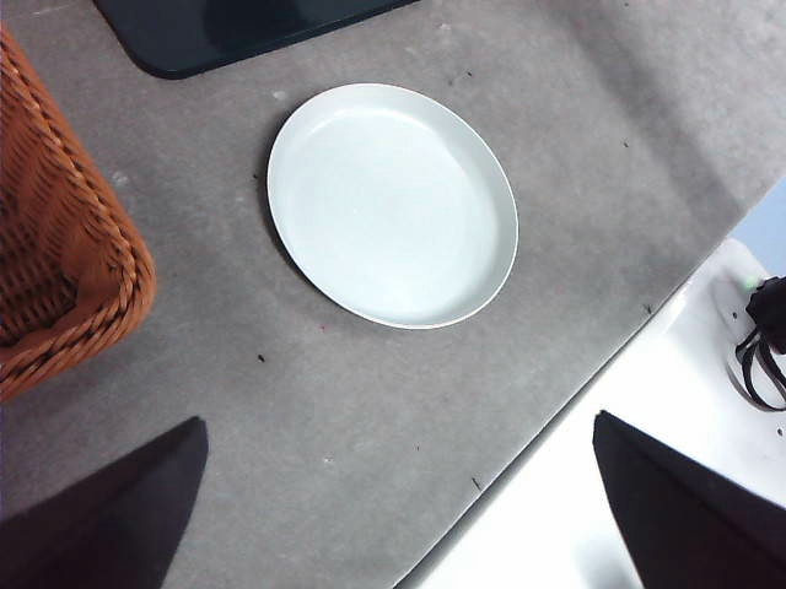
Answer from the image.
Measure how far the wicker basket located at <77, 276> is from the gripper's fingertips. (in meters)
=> It measures 0.243 m.
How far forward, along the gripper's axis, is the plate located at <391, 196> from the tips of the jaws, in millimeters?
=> Roughly 298 mm.
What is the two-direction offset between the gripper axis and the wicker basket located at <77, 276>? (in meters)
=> It's 0.170 m left and 0.022 m down.
